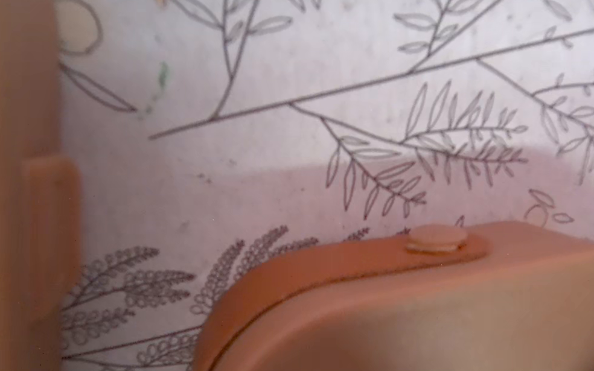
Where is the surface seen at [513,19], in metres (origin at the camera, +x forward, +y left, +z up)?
(0.087, -0.046, 0.032)

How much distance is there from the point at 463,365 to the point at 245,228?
0.157 feet

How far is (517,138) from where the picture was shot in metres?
0.091

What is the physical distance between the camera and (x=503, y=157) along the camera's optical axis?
0.299 feet

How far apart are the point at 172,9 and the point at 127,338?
0.179 ft

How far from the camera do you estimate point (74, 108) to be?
0.234ft

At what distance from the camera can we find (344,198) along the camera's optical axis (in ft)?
0.275

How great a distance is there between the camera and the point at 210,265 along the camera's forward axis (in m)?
0.080

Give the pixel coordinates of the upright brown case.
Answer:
(405, 363)

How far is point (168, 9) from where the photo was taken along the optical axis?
7.2 cm

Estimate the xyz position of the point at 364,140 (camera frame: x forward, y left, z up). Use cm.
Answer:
(8.3, -1.4, 0.8)

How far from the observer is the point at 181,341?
3.16 inches

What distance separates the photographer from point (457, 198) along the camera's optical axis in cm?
9.0

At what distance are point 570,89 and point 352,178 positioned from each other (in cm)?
5.7

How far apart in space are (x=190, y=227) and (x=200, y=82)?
0.078ft
